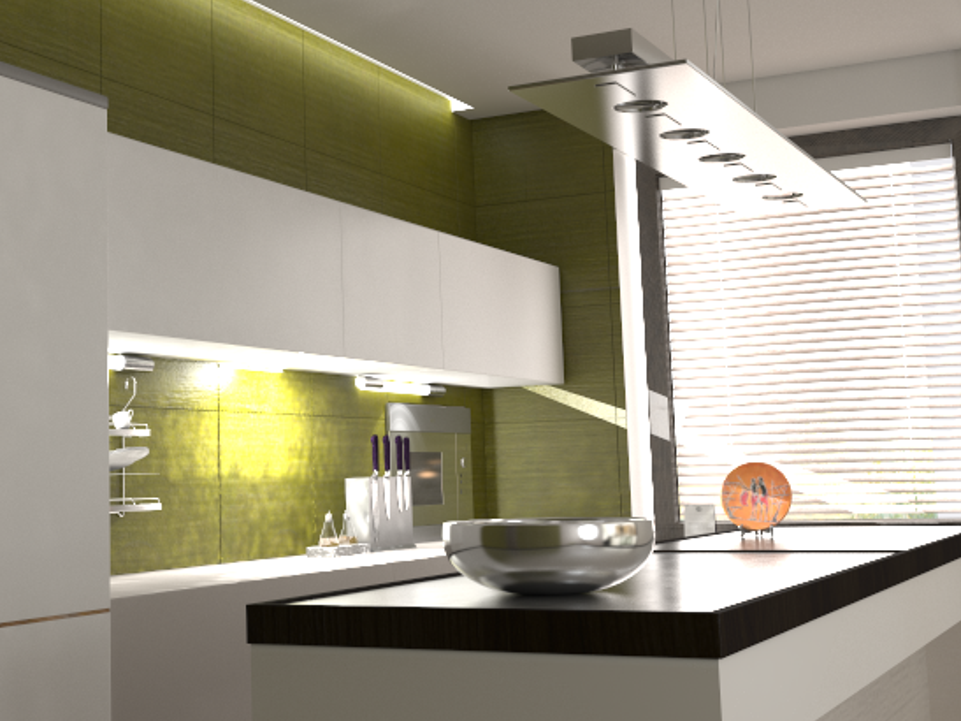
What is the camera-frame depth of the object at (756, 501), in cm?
407.6
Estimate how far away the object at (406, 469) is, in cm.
491.8
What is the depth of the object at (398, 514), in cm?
482.4
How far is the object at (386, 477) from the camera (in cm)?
479.6
